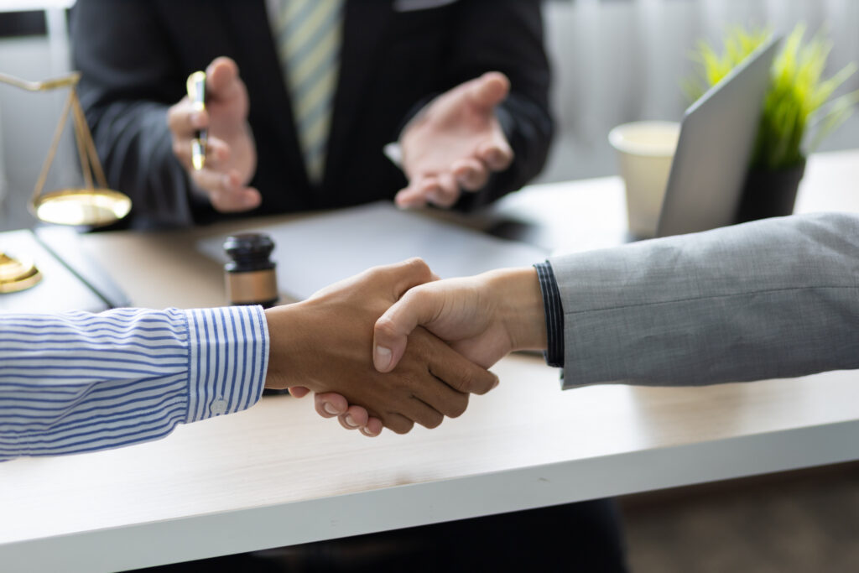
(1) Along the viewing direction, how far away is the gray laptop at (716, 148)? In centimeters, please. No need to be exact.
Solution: Close to 118 centimeters.
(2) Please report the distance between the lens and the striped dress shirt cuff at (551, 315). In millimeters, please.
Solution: Approximately 1060 millimeters.
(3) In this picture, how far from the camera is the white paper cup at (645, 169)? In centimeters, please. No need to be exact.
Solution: The camera is 133 centimeters from the white paper cup at (645, 169).
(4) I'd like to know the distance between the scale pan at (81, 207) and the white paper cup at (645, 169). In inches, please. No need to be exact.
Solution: Roughly 22 inches in a straight line.
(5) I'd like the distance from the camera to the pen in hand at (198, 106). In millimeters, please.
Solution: The depth is 1267 millimeters.
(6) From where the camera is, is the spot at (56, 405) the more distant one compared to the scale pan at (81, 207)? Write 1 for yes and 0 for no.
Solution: 0
